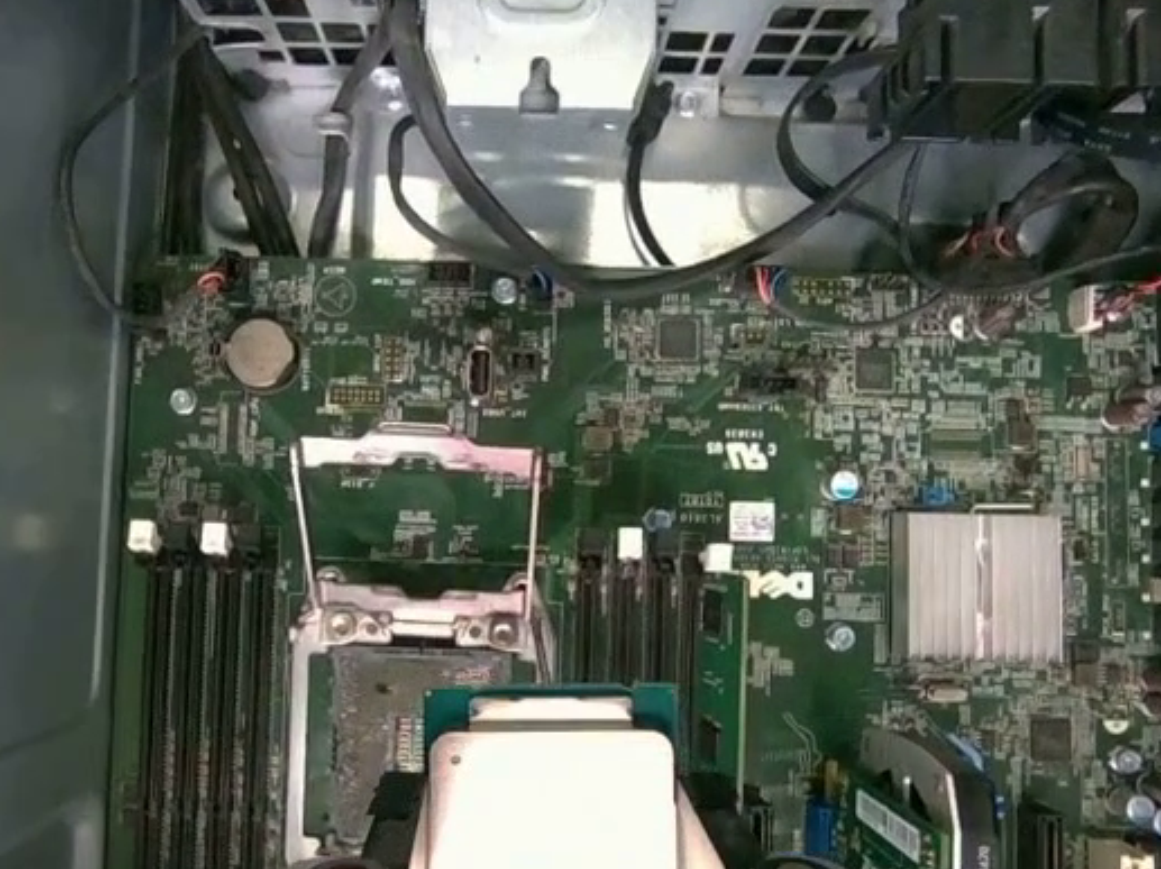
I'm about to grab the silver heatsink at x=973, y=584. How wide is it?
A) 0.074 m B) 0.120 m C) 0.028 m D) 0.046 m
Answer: D
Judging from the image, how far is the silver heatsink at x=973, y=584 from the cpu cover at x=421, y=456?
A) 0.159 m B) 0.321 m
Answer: A
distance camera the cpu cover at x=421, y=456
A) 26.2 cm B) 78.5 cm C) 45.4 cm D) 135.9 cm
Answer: A
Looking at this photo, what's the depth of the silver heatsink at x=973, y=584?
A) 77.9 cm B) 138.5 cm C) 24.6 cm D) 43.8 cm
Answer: C
